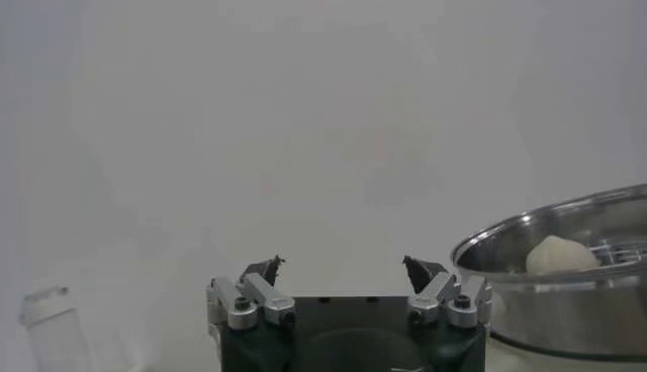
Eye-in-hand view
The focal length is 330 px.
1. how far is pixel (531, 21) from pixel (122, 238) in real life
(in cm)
Approximately 91.0 cm
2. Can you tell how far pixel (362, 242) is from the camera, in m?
Approximately 0.653 m
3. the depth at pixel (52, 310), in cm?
Approximately 55.9 cm
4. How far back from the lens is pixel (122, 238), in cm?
Approximately 61.6 cm
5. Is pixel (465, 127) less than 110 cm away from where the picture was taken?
Yes
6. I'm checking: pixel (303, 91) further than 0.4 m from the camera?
Yes
